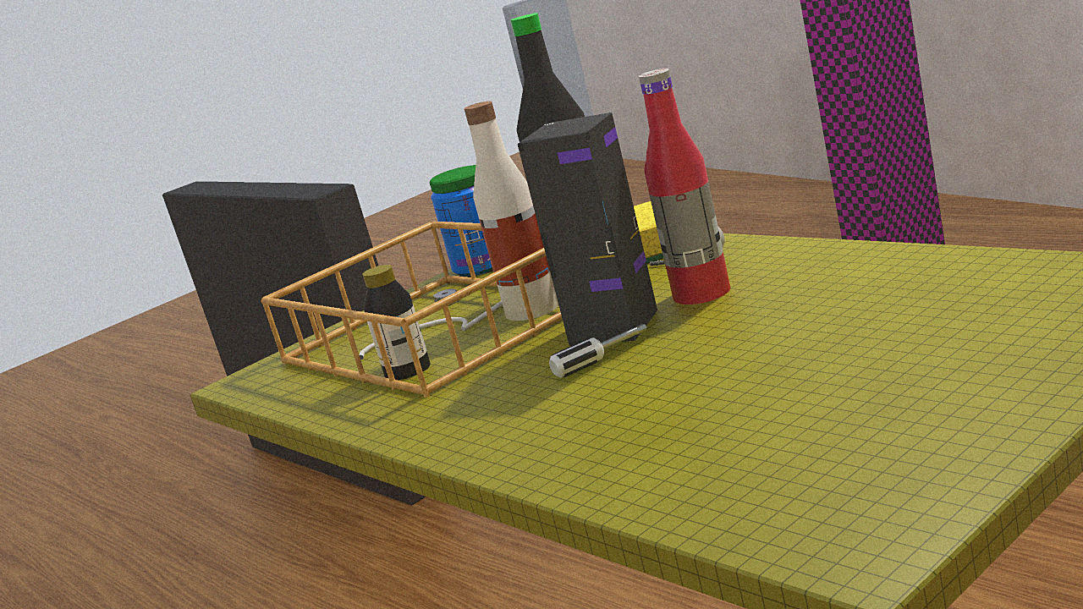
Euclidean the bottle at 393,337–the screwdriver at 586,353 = 0.7 ft
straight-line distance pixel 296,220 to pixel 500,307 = 5.6 ft
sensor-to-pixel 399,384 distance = 3.9 ft
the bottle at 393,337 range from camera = 4.0 ft
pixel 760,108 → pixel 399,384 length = 13.9 ft
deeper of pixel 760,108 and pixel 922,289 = pixel 760,108
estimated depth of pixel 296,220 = 9.7 ft
